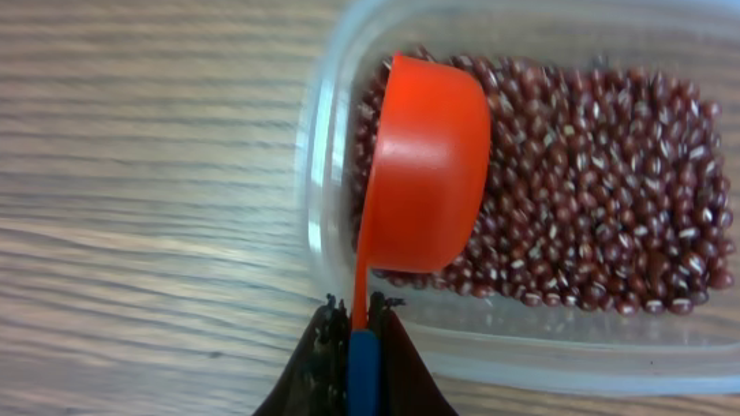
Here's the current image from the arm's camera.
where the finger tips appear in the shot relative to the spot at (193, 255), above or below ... Below
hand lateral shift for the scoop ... Right: 0.015 m
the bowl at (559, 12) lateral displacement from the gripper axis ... Right: 0.060 m
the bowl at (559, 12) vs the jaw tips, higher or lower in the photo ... Higher
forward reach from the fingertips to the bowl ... 0.077 m
